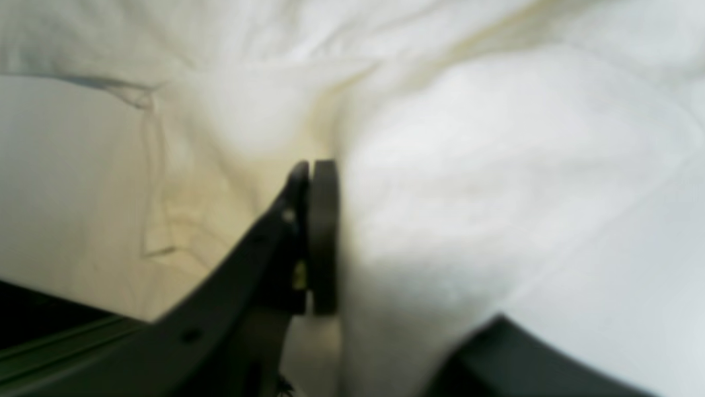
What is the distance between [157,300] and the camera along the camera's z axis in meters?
0.17

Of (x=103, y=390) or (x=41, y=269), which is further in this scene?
(x=41, y=269)

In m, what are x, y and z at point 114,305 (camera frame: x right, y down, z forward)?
(-0.118, 0.053, 0.173)

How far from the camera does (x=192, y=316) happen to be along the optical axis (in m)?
0.06

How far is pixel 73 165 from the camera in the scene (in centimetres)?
18.7

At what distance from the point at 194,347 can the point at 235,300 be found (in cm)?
1.2

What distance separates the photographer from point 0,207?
0.20m

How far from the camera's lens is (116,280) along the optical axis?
0.17m

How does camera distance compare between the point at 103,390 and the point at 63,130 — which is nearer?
the point at 103,390

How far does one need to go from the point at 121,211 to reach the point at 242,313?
5.82 inches

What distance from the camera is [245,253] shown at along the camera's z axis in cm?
8.1

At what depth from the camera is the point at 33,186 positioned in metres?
0.20

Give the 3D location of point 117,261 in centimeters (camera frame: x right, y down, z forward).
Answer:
(-11.8, 3.2, 17.5)

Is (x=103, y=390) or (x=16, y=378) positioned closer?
(x=103, y=390)

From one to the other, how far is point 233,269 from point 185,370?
2.8 centimetres

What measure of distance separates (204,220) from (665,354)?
0.17 m

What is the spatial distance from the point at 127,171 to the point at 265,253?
0.13 m

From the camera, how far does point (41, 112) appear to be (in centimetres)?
19.6

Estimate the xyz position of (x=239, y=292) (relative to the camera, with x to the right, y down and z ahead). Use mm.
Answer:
(-22, 18, 69)

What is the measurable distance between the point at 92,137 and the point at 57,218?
50mm

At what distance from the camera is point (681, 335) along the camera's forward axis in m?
0.11
